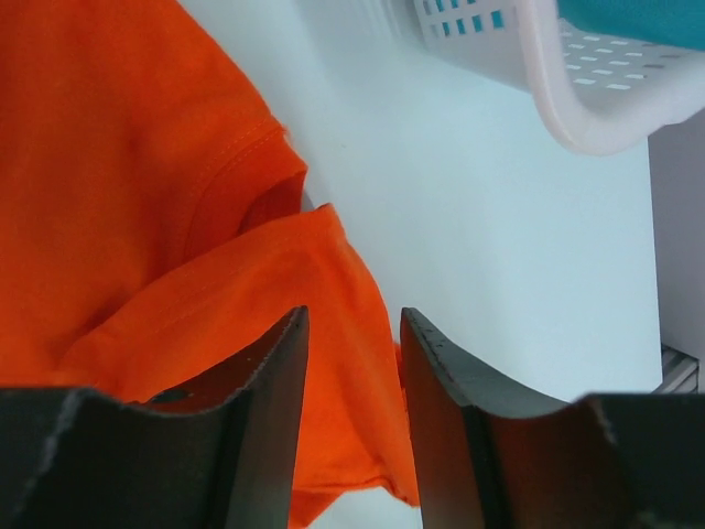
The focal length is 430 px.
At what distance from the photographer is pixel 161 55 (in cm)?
16.7

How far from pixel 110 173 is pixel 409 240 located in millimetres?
154

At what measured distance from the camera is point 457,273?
10.88 inches

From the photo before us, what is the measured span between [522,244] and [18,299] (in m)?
0.281

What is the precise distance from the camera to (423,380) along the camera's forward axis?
0.317 feet

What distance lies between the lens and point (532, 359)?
1.108 ft

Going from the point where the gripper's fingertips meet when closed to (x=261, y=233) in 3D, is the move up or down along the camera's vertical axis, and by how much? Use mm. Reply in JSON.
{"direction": "up", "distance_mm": 31}

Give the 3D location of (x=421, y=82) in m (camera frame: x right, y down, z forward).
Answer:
(0.034, -0.098, 0.227)

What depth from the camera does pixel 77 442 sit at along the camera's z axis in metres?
0.033

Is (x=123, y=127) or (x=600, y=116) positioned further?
(x=123, y=127)

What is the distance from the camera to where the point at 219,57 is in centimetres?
17.7

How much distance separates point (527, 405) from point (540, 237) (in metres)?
0.260

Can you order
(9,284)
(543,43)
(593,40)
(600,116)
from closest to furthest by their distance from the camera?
(543,43), (600,116), (9,284), (593,40)

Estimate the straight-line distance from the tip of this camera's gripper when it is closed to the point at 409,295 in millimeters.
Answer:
118

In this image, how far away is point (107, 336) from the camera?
17.5cm

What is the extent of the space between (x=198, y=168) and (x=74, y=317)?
0.081 metres

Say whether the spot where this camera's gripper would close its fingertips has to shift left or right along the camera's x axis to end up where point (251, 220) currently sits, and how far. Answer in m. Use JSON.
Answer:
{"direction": "left", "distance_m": 0.048}

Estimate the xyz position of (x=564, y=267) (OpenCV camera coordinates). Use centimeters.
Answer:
(15.7, 0.0, 32.5)

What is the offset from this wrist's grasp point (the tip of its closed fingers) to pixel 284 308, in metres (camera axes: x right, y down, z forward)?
(-0.032, 0.002, 0.047)

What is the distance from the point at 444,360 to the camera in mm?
95

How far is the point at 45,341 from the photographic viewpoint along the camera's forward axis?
0.176 metres

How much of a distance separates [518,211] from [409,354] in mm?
195

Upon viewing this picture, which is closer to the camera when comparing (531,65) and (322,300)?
(531,65)

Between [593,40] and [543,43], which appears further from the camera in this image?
[593,40]

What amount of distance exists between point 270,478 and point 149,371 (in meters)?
0.115

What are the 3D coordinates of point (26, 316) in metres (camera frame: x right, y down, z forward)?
(-0.133, 0.020, 0.171)

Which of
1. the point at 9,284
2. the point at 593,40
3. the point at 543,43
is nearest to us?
the point at 543,43
